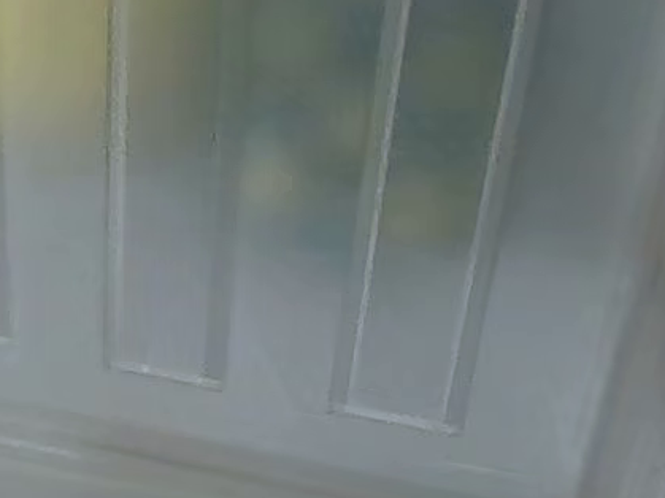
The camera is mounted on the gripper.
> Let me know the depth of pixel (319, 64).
174 mm
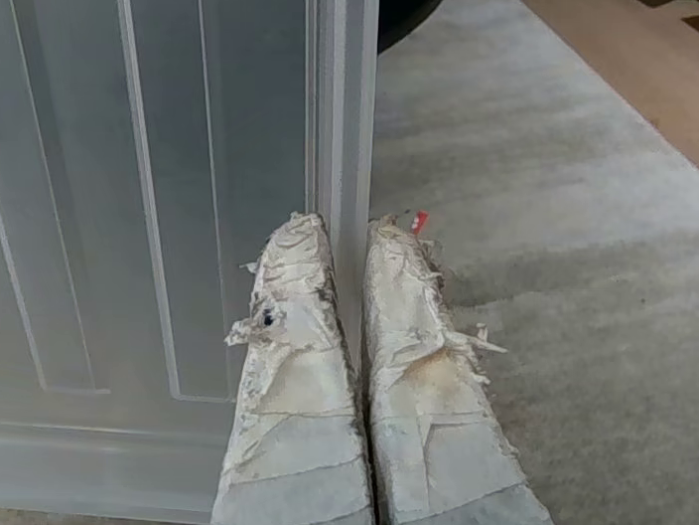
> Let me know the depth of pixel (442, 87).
1407 mm
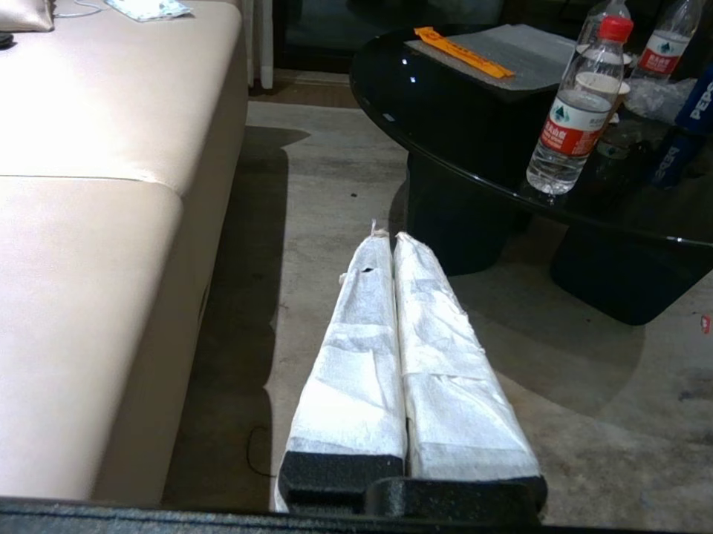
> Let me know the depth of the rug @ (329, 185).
1384 mm
